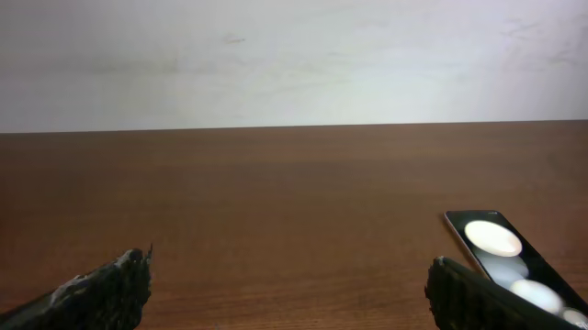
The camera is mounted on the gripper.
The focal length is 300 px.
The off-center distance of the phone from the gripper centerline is 22.5 cm to the right.
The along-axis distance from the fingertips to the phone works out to 15.8 cm.
